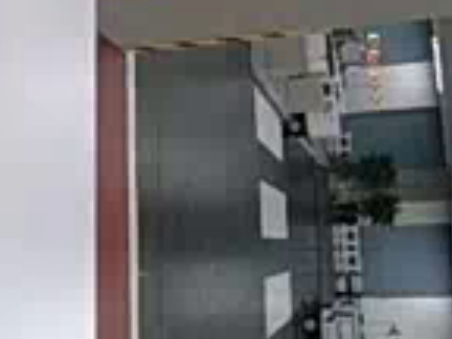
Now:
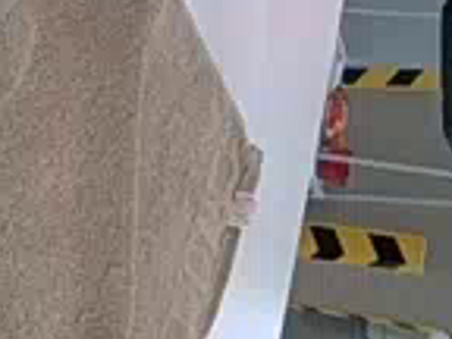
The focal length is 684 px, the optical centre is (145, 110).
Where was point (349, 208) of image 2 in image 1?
out of view
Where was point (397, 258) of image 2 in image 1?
out of view
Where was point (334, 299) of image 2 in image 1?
[206, 27]
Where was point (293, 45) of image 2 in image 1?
out of view
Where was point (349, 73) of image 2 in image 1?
out of view
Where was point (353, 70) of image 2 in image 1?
out of view
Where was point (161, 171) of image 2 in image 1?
out of view
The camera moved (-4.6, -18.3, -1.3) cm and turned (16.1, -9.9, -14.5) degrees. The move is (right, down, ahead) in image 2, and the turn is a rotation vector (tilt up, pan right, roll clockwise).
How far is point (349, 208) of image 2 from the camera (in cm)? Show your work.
Match in image 1: out of view, so can't triangulate
Depth by eye ≈ 219.7 cm
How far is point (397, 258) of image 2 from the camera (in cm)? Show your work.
Match in image 1: out of view, so can't triangulate
Depth by eye ≈ 211.0 cm
